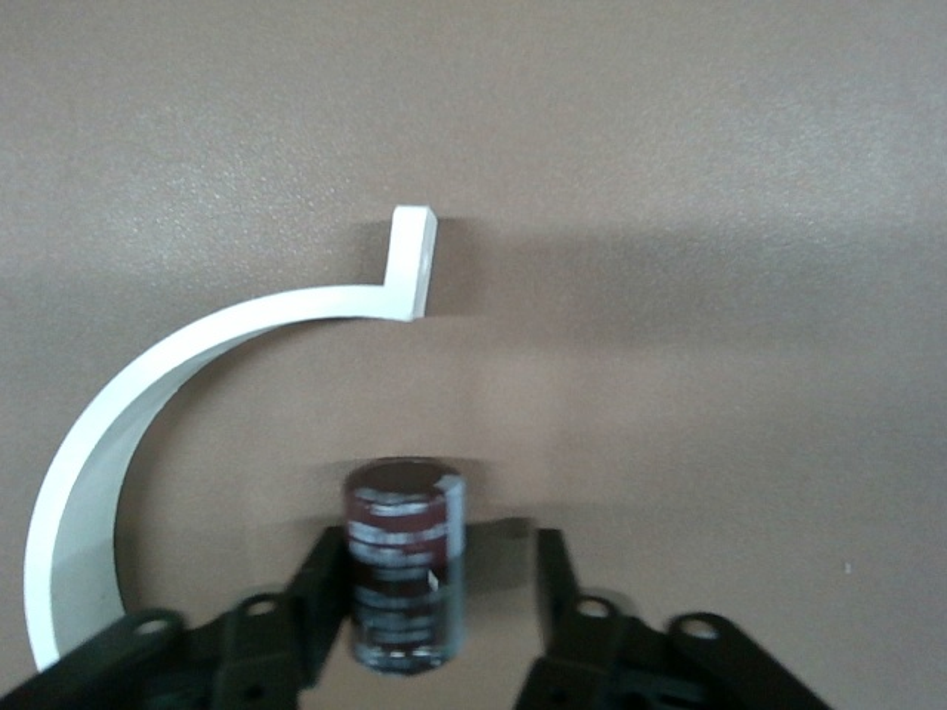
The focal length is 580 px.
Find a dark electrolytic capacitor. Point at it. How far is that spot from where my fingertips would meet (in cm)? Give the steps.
Where the fingertips would meet: at (442, 578), depth ≈ 16.4 cm
Dark electrolytic capacitor: at (403, 502), depth ≈ 13.1 cm
Forward = object depth − fingertip depth = 13.1 − 16.4 = -3.3 cm
Right of the fingertips ≈ -0.7 cm
Down from the fingertips ≈ -3.0 cm
Total distance = √(forward² + right² + down²) = √((-3.3)² + (-0.7)² + (-3.0)²) = 4.5 cm
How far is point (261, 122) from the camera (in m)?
0.14
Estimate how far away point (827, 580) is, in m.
0.17
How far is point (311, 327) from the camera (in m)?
0.15
